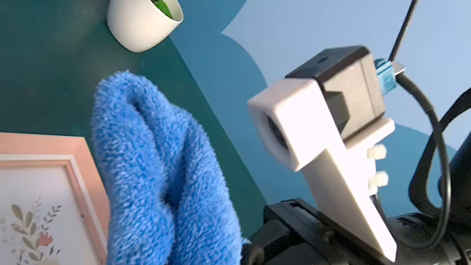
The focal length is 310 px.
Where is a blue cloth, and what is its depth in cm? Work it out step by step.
Location: (167, 222)
Opposite edges: (106, 261), (243, 238)
Size in pixels = √((243 − 106)² + (261 − 238)²) = 139 px
Actual size ≈ 4.8 cm
Depth = focal length × actual size / size in pixels = 310 × 4.8 / 139 = 10.7 cm
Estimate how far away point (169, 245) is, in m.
0.107
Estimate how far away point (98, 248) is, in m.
0.266
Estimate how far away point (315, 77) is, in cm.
12.1
